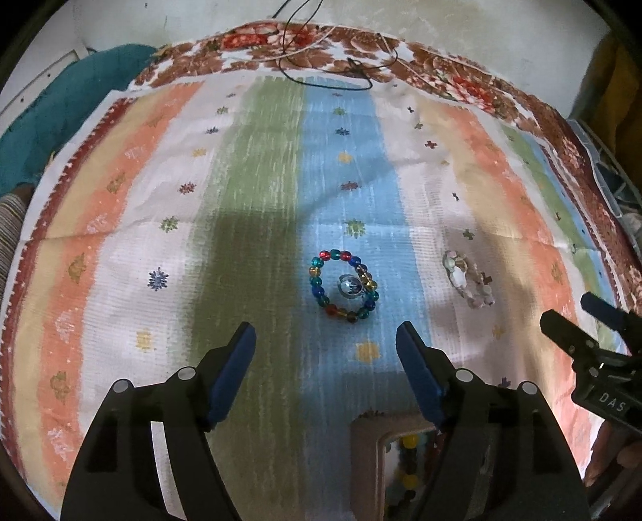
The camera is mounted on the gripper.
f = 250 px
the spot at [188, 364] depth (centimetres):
16
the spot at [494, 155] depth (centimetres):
37
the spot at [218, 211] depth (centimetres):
23
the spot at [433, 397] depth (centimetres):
7
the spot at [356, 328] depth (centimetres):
20
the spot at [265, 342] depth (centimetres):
18
